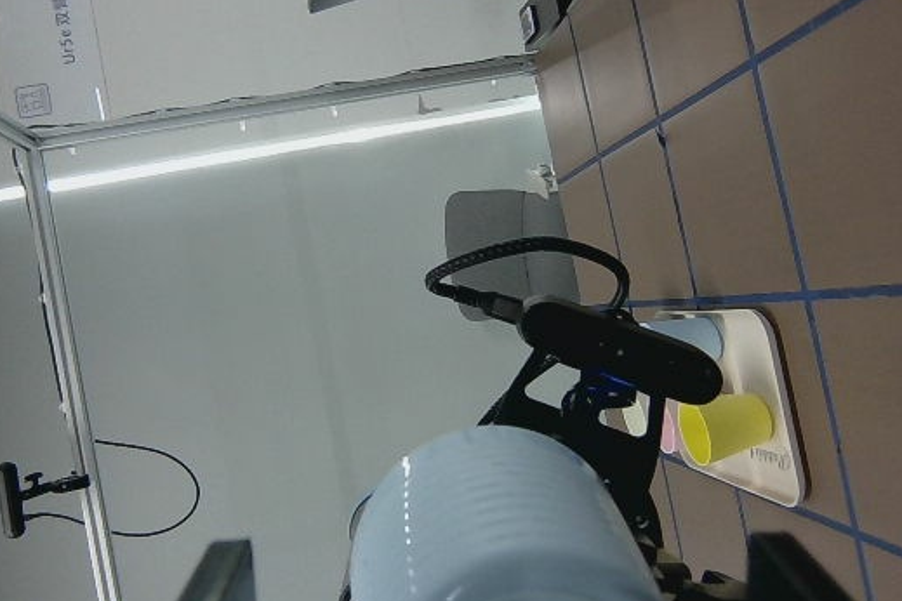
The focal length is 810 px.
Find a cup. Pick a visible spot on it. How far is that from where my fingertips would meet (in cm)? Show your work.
Where the fingertips would meet: pixel (495, 555), depth: about 16.0 cm
Cup: pixel (732, 424), depth: about 89.4 cm
Forward = object depth - fingertip depth = 89.4 - 16.0 = 73.4 cm
Right of the fingertips: about 31.6 cm
Down from the fingertips: about 12.0 cm
Straight-line distance = sqrt(forward^2 + right^2 + down^2) = sqrt(73.4^2 + 31.6^2 + 12.0^2) = 80.8 cm
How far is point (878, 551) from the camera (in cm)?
75.8
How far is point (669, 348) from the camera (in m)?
0.340
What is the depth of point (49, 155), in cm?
158.1
